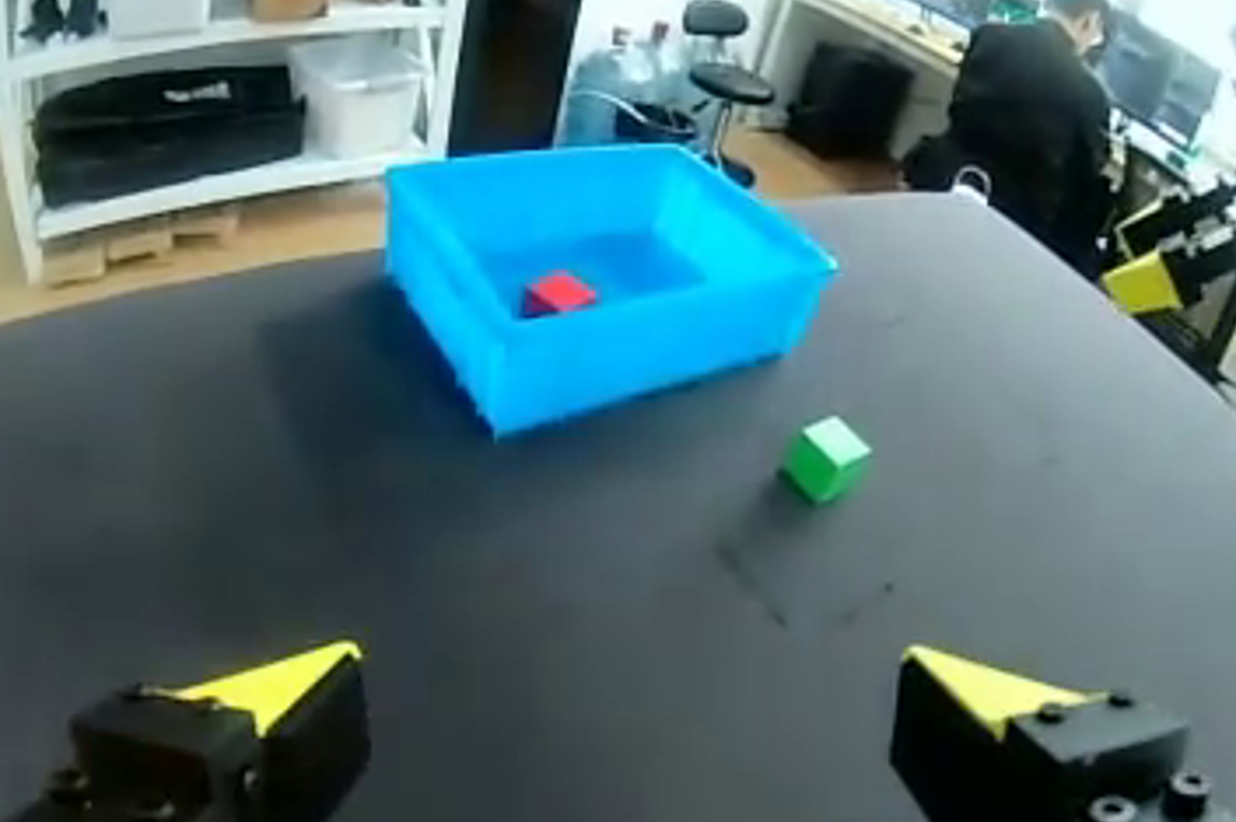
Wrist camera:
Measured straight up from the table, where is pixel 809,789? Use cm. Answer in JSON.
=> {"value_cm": 0.0}
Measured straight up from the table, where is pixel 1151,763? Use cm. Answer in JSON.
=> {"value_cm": 20.5}
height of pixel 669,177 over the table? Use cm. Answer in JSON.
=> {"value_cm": 5.0}
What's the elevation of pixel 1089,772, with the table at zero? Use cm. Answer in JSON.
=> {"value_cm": 20.3}
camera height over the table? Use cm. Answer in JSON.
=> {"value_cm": 26.0}
